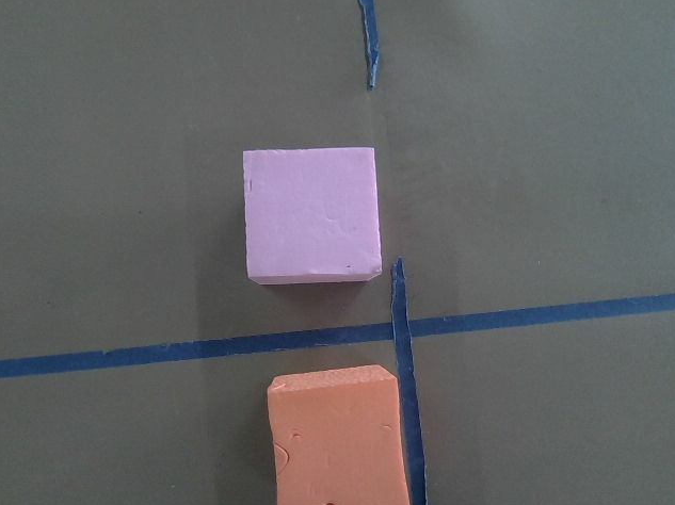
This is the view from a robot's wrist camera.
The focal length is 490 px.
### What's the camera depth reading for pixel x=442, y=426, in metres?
0.281 m

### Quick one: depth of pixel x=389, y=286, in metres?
0.290 m

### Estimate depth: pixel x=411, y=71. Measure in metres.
0.307 m

